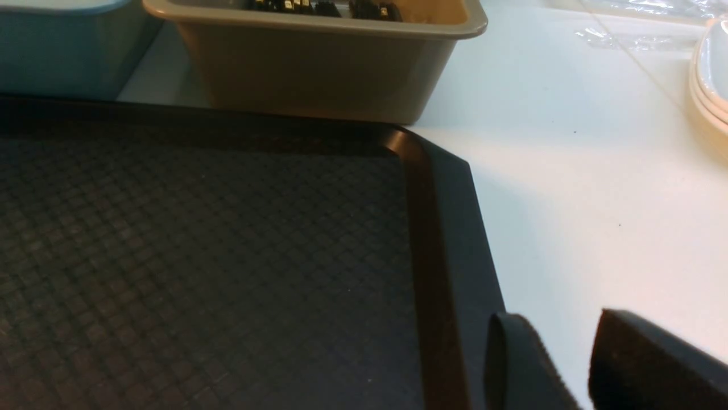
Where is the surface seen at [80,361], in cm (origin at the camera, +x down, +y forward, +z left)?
(6.6, 23.1, 13.1)

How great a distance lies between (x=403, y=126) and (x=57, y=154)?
24.2 cm

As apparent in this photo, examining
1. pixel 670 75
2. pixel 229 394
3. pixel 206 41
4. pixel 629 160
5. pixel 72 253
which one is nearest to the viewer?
pixel 229 394

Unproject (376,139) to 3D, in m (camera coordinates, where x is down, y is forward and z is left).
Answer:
(-0.054, 0.372, -0.001)

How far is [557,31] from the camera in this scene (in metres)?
0.567

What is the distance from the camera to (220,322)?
0.252 m

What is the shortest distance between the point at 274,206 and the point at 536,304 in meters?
0.163

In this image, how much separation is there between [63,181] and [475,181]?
26.5cm

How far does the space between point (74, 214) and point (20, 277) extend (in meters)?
0.048

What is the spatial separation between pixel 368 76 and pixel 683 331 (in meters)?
0.248

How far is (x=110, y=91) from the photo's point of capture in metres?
0.389

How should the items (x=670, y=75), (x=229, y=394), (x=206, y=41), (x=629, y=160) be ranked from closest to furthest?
1. (x=229, y=394)
2. (x=206, y=41)
3. (x=629, y=160)
4. (x=670, y=75)

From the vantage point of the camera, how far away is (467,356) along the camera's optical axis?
8.87 inches

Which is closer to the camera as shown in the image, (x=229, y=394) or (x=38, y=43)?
(x=229, y=394)

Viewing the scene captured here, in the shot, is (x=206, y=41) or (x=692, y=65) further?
(x=692, y=65)

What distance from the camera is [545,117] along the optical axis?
1.427 feet

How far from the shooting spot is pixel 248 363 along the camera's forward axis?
0.779ft

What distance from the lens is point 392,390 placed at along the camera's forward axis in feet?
0.766

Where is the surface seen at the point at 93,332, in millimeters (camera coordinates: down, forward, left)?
(55, 243, 131)

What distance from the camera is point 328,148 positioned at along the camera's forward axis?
36.3cm

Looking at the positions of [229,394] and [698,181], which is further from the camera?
[698,181]

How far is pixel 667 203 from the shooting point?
35.9cm
